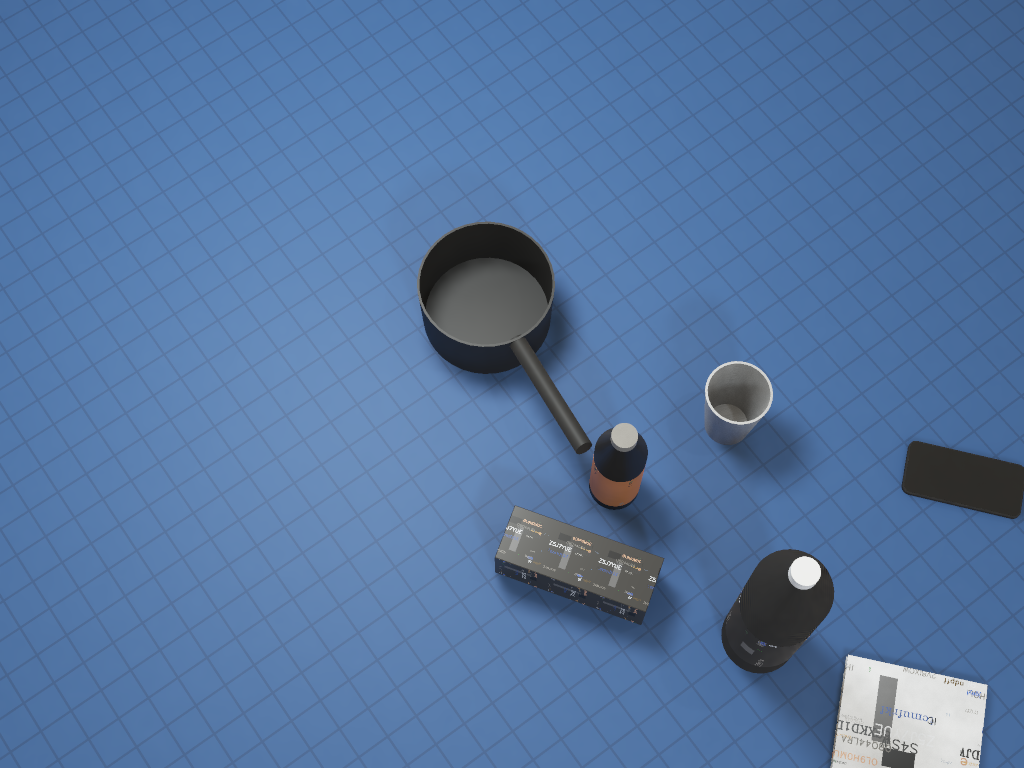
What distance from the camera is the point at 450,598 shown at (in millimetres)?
1823

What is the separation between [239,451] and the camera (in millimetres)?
1891

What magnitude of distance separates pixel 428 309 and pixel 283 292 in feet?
0.625

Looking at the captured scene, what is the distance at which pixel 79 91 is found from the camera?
208.0 cm

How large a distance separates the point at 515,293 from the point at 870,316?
0.459 m

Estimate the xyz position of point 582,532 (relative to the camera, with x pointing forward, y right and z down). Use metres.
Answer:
(1.780, 0.083, 0.174)

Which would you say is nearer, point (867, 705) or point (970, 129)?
point (867, 705)

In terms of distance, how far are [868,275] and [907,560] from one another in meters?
0.382

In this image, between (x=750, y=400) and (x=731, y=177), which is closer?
(x=750, y=400)

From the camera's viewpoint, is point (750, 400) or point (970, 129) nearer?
point (750, 400)

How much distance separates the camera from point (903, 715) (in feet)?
5.782

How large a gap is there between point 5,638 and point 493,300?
0.725m

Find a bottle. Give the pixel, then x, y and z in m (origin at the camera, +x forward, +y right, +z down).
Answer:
(777, 610), at (1.563, 0.273, 0.233)

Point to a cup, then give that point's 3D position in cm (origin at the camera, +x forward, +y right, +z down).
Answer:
(735, 401), at (190.0, 27.9, 2.2)

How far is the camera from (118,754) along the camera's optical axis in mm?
1756

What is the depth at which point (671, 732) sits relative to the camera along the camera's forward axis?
1.766m

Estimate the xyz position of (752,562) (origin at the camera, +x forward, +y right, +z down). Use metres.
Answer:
(1.840, 0.291, 0.216)

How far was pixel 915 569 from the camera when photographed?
1.837m

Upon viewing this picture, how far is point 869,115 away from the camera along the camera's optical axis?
81.42 inches
